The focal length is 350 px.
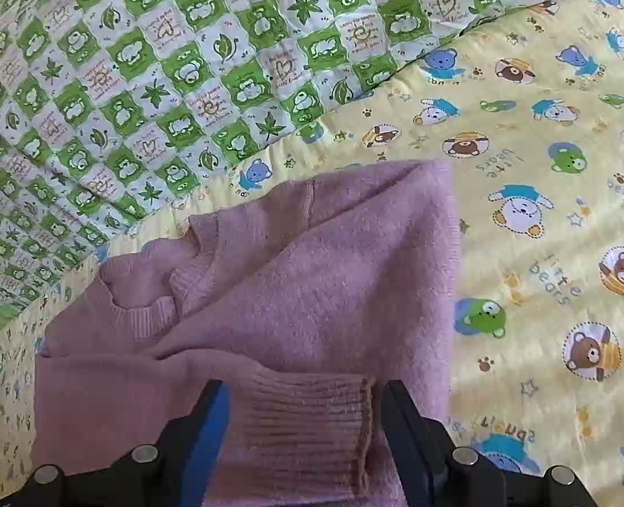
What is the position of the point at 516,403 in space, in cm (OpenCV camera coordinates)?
(9.4, 6.5, 12.9)

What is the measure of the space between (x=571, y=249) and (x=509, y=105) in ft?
0.416

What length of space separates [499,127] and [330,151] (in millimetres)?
141

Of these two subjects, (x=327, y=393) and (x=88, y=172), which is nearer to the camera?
(x=327, y=393)

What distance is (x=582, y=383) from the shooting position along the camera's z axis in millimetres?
116

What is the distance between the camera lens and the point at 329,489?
0.407ft

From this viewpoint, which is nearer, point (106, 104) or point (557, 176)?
point (557, 176)

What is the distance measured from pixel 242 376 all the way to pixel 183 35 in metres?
0.292

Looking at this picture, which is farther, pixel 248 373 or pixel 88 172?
pixel 88 172

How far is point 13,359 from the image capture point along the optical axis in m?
0.441

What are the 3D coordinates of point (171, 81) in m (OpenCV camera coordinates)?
(-0.129, -0.166, 0.285)

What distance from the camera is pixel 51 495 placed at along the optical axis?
0.156 feet

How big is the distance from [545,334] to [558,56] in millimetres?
233

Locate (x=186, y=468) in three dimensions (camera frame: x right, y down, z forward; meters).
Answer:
(-0.030, 0.050, 0.068)

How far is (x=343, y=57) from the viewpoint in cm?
27.9

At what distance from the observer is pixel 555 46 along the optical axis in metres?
0.202

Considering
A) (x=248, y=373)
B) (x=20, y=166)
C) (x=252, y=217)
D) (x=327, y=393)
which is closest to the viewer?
(x=327, y=393)

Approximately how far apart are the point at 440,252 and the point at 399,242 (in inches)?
0.92

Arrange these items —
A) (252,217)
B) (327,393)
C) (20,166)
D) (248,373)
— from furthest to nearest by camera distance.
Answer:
(20,166) → (252,217) → (248,373) → (327,393)

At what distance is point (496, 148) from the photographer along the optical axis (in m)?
0.198

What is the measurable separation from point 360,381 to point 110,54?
348 millimetres

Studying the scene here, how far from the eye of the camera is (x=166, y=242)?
33.1 cm

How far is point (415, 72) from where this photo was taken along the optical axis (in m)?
0.265
